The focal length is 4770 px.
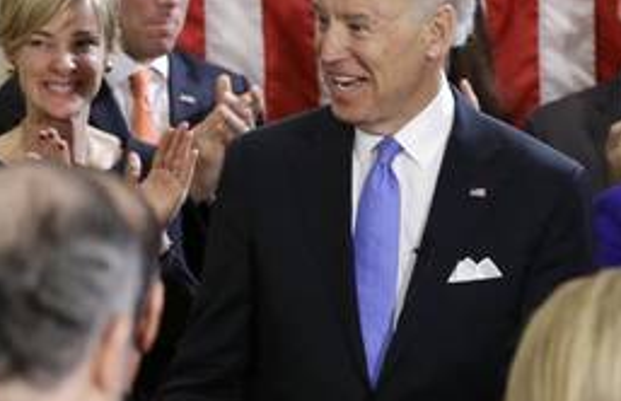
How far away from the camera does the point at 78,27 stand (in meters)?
10.4

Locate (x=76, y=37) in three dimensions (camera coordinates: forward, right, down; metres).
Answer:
(10.41, -0.51, -0.36)

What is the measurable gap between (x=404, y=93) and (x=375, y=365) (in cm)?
57

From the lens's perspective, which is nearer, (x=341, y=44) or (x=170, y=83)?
(x=341, y=44)

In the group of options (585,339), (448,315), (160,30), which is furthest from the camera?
(160,30)

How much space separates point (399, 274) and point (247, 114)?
1.94 meters

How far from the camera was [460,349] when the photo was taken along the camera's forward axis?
28.0ft

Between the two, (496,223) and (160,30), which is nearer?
(496,223)

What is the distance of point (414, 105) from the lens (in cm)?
890

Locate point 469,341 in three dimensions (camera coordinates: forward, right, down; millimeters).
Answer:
(8529, 285, 253)

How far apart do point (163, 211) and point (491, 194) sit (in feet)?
4.65

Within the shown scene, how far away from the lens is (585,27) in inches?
496

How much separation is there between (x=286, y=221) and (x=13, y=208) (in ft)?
12.5

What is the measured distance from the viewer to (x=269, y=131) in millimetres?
8924

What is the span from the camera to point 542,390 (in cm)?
568

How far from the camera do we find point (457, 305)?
28.0 feet

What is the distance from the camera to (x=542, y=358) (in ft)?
18.8

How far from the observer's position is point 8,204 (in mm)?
4880

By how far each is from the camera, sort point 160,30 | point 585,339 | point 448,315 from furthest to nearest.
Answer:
point 160,30 > point 448,315 > point 585,339

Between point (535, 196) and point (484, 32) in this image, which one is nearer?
point (535, 196)

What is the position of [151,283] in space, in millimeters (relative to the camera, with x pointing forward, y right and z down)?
(5218, -174, 91)

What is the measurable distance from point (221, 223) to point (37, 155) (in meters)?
1.60

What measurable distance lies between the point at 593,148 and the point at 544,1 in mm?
1065
